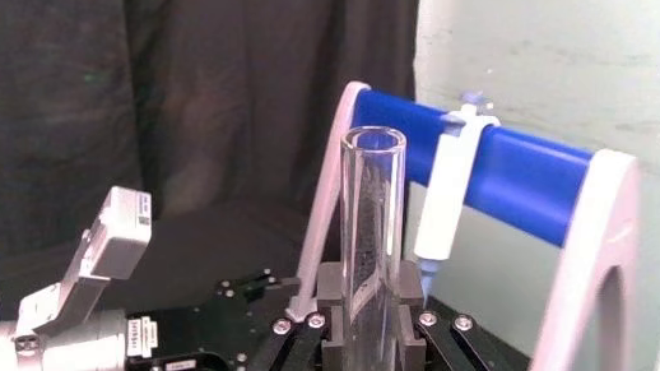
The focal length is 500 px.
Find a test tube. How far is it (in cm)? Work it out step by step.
Pixel: (373, 339)
Edge pixels: (342, 253), (400, 253)
Apparent size = 400 − 342 = 58 px
True size ≈ 1.6 cm
Distance from the camera = focal length × true size ÷ apparent size = 500 × 1.6 ÷ 58 = 13.8 cm
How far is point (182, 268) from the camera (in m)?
0.673
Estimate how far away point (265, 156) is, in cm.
89.8
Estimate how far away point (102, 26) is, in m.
0.674
